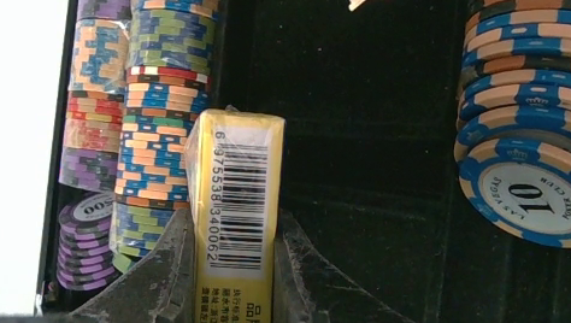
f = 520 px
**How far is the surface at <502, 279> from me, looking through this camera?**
16.4 centimetres

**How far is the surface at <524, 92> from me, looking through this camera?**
13.2 centimetres

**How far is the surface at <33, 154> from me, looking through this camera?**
34.0 centimetres

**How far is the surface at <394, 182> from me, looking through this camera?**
17.7 centimetres

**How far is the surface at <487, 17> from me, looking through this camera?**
13.9 centimetres

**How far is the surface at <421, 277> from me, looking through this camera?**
18.1 centimetres

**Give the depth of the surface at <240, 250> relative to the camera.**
11.7 centimetres

